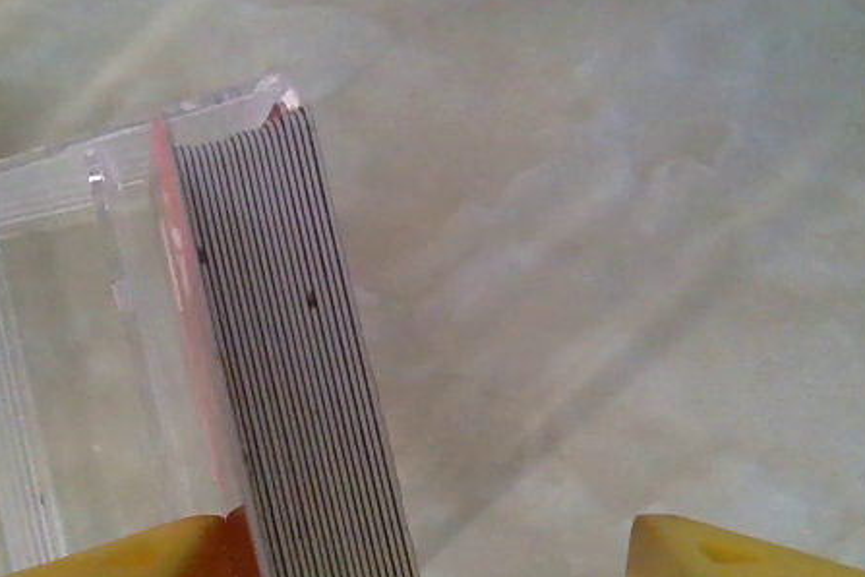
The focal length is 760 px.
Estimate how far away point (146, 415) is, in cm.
17.2
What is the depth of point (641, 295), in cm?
16.9
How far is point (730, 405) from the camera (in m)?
0.17
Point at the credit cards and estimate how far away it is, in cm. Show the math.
Position in the image: (302, 436)
Edges: (211, 435), (375, 397)
Size in the image = √((375 − 211)² + (435 − 397)²) = 168 px
Real size ≈ 2.1 cm
Depth = focal length × real size / size in the image = 760 × 2.1 / 168 = 9.5 cm
